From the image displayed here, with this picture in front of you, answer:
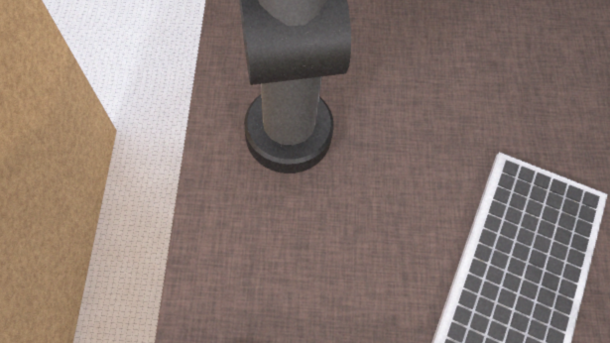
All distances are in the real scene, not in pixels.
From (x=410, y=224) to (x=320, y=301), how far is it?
140 mm

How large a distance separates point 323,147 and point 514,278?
25.4 centimetres

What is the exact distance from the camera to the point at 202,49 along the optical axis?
70.5 cm

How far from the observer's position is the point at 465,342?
0.547m

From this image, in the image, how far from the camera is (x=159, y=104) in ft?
4.825

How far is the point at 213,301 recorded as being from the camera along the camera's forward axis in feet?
1.858

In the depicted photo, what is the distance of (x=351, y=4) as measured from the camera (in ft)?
2.455

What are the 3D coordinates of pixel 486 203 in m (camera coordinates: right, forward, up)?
(0.209, 0.617, -0.038)

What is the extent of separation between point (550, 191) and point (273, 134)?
1.085 feet

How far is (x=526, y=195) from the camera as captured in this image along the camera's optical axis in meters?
0.621

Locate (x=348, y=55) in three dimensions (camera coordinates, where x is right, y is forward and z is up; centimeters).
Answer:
(3.7, 46.0, 10.1)

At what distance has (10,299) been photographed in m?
0.902

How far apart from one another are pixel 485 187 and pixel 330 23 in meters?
0.307

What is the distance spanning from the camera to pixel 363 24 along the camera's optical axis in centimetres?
73.5

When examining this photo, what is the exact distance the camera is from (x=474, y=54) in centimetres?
72.2

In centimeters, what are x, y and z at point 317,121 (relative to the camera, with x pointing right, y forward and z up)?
(1.5, 62.7, 5.9)
